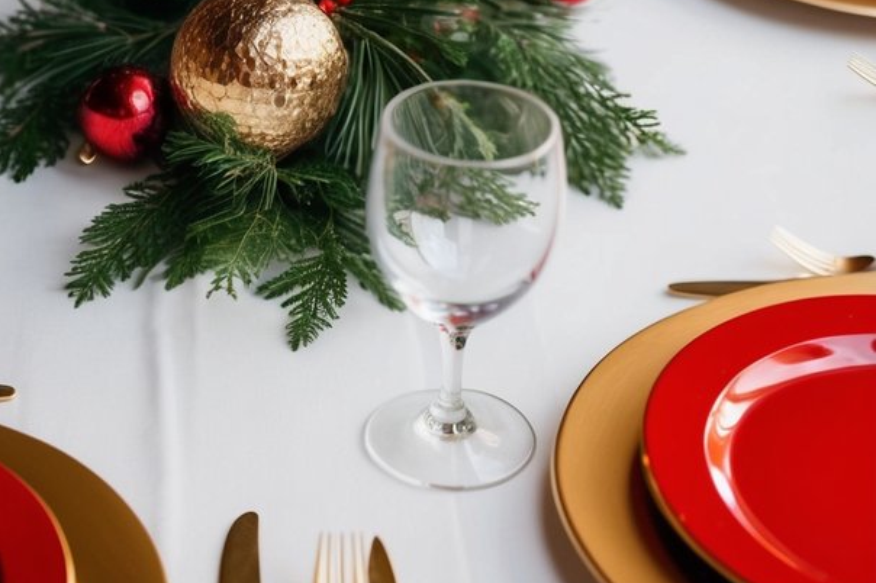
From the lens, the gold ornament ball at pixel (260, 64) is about 1.67 m away.
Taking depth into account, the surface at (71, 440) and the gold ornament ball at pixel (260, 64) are 0.26 m apart.
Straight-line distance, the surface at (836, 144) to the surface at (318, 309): 0.37 m.
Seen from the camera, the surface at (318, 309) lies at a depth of 1.62 m.
